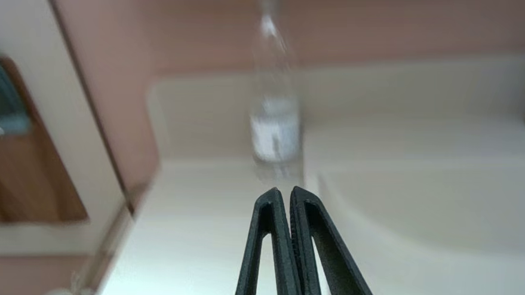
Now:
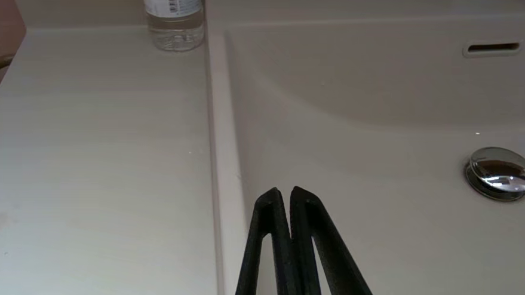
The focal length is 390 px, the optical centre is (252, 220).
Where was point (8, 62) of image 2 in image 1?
[143, 188]
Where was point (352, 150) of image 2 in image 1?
[435, 276]
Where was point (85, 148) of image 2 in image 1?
[201, 266]
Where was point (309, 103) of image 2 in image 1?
[393, 231]
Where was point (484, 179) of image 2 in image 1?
out of view
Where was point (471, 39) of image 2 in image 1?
out of view
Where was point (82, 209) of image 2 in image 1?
out of view
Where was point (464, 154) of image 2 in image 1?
out of view
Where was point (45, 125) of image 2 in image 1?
[171, 244]
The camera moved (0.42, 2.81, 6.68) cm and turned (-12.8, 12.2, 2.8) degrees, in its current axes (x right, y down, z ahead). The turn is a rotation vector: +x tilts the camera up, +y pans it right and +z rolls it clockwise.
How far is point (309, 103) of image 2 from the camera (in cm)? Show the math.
In image 1: (393, 231)
Lens distortion: small
Without the rotation = (393, 231) rotated by (12.8, -12.2, -2.8) degrees = (304, 140)
Shift in y = 140 - 103 = 37 px
Pixels from centre = 140 - 220 = -80 px
Depth = (focal length * move down - pixels from centre * move ahead) / shift = (390 * 2.81 - (-80) * 6.68) / 37 = (1095.9 - (-534.4)) / 37 = 1630.3 / 37 = 44.1 cm
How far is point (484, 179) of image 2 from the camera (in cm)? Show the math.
In image 1: out of view, so can't triangulate
Depth by eye: about 38.9 cm
